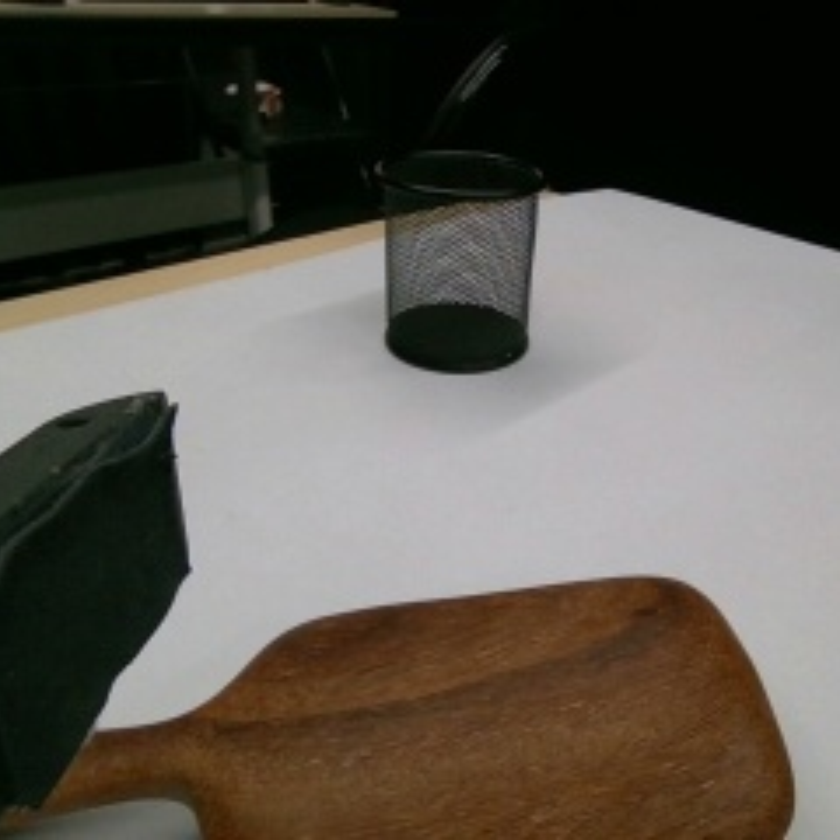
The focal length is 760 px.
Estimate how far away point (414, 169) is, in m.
0.41
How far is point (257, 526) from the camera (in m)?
0.29
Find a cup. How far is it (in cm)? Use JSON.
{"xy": [460, 194], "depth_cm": 35.7}
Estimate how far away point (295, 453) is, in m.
0.34
